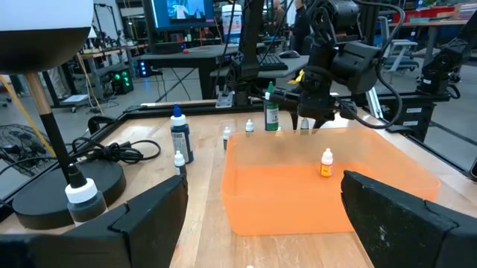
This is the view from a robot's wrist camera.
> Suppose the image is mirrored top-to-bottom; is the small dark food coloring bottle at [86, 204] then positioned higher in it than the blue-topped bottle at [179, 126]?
yes
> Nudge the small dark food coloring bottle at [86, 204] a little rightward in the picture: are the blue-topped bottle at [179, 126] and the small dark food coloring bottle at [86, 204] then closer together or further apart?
closer together
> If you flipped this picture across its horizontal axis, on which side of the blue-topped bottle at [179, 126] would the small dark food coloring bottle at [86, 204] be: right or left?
left
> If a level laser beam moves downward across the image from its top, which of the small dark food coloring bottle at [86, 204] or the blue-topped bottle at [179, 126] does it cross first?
the blue-topped bottle
